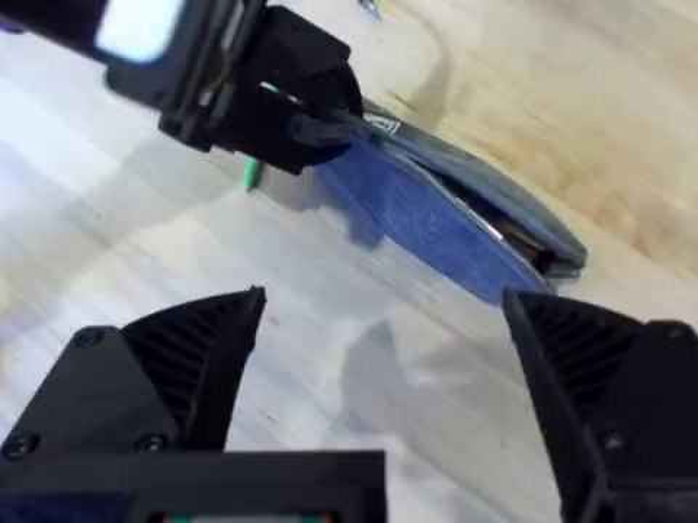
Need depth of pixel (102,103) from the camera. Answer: Close to 48.4 cm.
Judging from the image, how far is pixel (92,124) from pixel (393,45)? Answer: It's about 27.4 cm.
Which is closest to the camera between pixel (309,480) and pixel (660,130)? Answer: Should be pixel (309,480).
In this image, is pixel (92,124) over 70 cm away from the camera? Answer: no
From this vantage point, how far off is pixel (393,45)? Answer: I'd estimate 44.9 cm.
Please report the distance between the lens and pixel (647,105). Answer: Close to 41.1 cm.
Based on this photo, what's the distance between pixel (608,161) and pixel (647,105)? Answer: approx 5.6 cm
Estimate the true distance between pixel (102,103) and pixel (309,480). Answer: The distance is about 47.7 cm.
